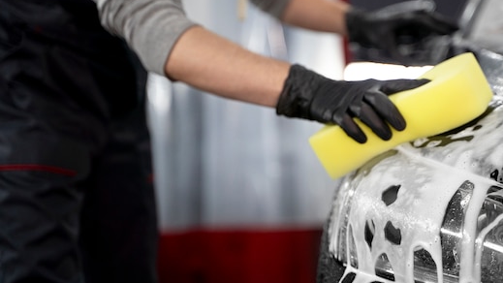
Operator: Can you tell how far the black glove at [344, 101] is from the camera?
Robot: ~4.3 ft
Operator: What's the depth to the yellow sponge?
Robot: ~4.1 ft
